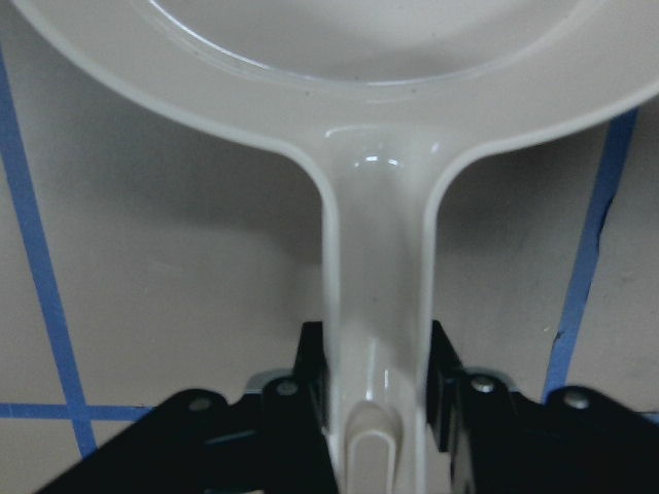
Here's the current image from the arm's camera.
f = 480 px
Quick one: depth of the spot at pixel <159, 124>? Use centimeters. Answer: 19.0 cm
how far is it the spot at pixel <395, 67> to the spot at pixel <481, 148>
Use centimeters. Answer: 5.6 cm
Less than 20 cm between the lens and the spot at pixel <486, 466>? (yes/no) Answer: yes
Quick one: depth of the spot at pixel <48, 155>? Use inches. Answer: 7.6 in
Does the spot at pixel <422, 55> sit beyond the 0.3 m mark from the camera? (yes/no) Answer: no
